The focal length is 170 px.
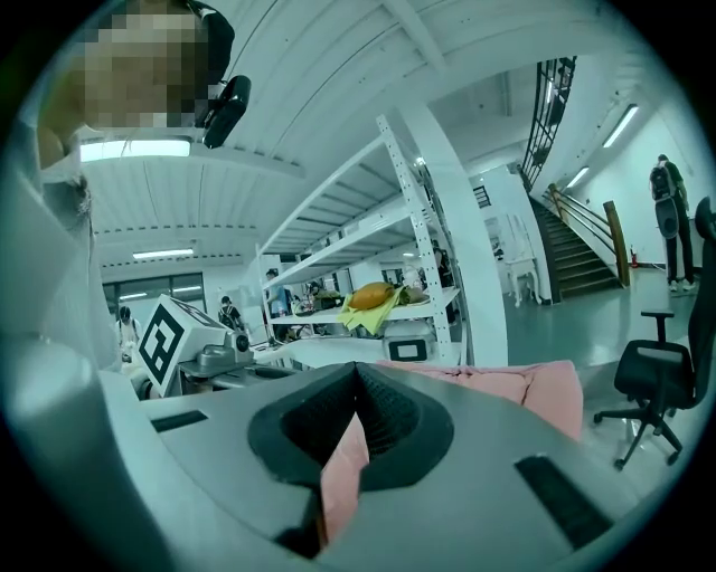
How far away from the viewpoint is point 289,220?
52.45 inches

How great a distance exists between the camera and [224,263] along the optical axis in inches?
148.34

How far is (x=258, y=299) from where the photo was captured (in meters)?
4.426

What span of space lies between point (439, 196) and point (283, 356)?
72.72 inches

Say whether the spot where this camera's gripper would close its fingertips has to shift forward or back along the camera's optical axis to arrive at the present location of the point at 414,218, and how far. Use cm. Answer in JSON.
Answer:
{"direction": "forward", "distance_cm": 53.9}

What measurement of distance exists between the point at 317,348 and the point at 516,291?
3.118m

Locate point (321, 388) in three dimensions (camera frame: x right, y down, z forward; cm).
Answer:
(-1.8, 5.3, 7.6)

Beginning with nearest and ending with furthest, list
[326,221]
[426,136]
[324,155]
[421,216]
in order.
[421,216] → [426,136] → [326,221] → [324,155]

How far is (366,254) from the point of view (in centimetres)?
142.8

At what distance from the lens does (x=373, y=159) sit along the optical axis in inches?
32.55

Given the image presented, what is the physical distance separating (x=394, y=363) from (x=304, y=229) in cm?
147.6

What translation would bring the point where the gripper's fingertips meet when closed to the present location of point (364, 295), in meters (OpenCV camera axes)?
(0.035, 0.009, 0.717)

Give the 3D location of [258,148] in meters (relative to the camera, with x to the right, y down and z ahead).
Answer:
(-1.115, -1.516, 1.435)

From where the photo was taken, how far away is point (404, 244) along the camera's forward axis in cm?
131.5

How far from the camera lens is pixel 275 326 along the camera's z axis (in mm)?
2063

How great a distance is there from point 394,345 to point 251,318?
176.70 inches

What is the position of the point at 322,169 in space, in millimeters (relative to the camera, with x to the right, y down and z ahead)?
(-497, -1589, 2078)

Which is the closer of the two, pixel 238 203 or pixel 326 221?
pixel 326 221

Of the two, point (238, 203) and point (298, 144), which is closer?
point (298, 144)

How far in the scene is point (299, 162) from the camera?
1863mm

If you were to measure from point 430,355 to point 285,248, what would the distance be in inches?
75.29

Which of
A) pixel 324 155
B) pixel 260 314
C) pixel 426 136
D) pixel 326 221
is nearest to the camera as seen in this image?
pixel 426 136

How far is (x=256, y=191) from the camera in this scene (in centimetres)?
216.4

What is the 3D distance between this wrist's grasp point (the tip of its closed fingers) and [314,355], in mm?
1542

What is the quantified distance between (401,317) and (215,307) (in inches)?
188.54

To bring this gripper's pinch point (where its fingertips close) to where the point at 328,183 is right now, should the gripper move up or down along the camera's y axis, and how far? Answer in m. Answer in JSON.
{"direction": "up", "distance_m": 0.679}

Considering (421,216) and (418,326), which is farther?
(418,326)
